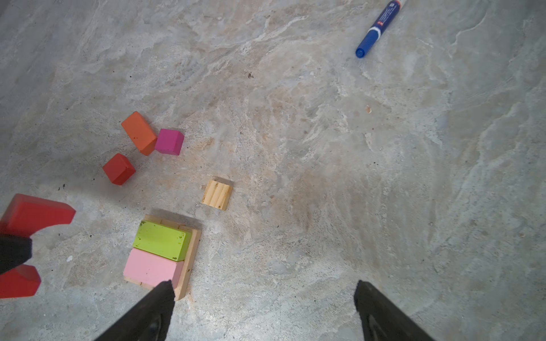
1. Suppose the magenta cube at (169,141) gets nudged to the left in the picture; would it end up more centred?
no
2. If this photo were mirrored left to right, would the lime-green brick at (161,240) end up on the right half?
yes
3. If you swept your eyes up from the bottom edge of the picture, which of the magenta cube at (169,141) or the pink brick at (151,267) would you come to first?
the pink brick
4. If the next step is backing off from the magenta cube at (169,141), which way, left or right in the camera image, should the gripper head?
right
